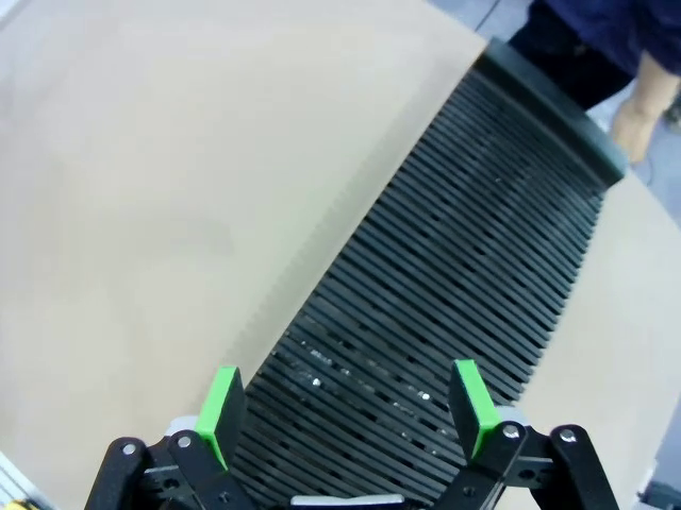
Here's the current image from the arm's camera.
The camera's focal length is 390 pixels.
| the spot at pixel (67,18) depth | 277 millimetres |
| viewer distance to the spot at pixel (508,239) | 282 millimetres |
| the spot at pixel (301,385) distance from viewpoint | 244 millimetres |
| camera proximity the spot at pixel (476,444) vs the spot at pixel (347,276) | the spot at pixel (476,444) |
